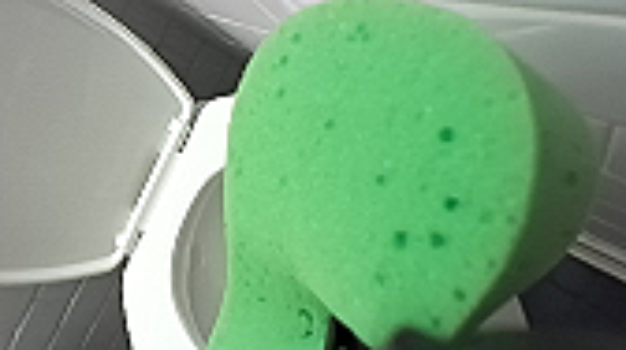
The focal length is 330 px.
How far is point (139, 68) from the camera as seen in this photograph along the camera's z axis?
0.428 meters

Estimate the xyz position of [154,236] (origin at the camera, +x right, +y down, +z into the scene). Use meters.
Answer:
(-0.213, 0.084, 0.463)

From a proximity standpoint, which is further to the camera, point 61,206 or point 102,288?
point 102,288

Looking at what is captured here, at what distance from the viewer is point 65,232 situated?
45.3 centimetres

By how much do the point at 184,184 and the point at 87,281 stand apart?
50.1cm

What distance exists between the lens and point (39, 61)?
1.243 ft

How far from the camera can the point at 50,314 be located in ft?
2.376

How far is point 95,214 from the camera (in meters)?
0.466

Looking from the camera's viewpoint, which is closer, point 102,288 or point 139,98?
point 139,98

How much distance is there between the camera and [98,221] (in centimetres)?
47.0

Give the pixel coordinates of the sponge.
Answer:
[393,169]

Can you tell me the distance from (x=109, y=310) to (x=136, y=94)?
25.41 inches

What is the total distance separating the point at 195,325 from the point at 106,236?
0.194m

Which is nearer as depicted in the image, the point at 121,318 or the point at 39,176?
the point at 39,176

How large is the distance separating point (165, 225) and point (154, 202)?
4.2 cm

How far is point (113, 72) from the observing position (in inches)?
16.43

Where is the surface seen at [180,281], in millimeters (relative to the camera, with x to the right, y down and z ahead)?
(-173, 145, 456)

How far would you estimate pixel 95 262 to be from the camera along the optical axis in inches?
18.70
